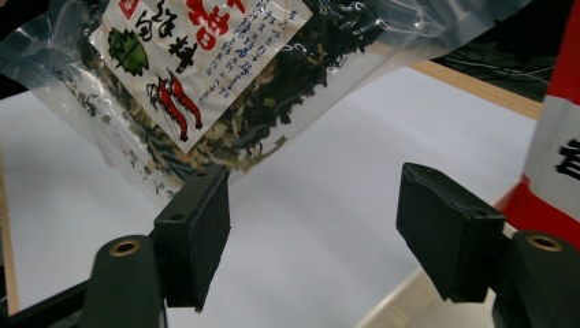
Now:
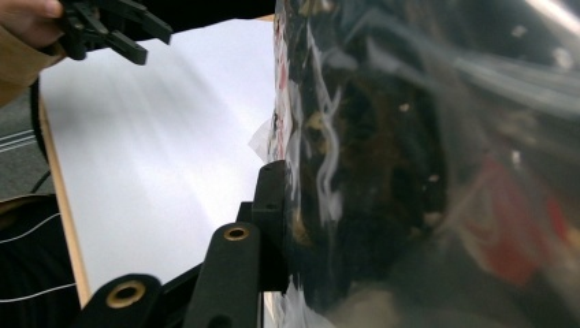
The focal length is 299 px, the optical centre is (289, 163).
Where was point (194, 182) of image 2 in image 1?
hidden
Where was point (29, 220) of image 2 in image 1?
out of view
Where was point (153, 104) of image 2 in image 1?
hidden
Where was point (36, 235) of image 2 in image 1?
out of view
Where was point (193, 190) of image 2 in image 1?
hidden
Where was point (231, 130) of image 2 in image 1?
hidden
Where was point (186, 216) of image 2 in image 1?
hidden
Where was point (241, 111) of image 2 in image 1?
hidden
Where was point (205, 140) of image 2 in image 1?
hidden
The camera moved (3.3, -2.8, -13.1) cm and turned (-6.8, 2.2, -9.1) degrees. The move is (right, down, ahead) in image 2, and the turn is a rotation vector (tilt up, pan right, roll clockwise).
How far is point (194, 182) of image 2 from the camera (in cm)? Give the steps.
Same point in image 1: hidden, so can't triangulate
Depth by eye ~ 40.7 cm
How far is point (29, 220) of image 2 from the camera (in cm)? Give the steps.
Same point in image 1: out of view, so can't triangulate
Depth by eye ~ 43.4 cm
